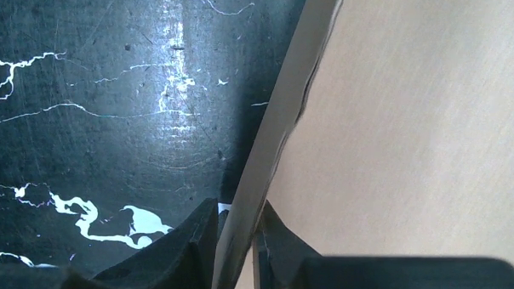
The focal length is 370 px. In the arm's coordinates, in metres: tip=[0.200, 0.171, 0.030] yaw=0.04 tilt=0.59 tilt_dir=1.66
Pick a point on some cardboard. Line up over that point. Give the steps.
Cardboard: at (446, 159)
Spot straight below the gripper: (234, 200)
Error right in the picture ≈ 0.090 m
Error up in the picture ≈ 0.016 m
Picture right, in the arm's axes = (cos(yaw), sin(yaw)) = (cos(0.04), sin(0.04)) = (0.999, 0.040)
Picture up, in the arm's axes = (-sin(yaw), cos(yaw)) = (-0.040, 0.999)
Move = error right × picture right + error up × picture up = 0.090 × (0.999, 0.040) + 0.016 × (-0.040, 0.999) = (0.089, 0.020) m
Target = tip + move = (0.200, 0.171) + (0.089, 0.020) = (0.289, 0.191) m
Distance to move = √(0.089² + 0.020²) = 0.091 m
Lined up already (within 0.02 m)? 0.091 ≥ 0.02, so no
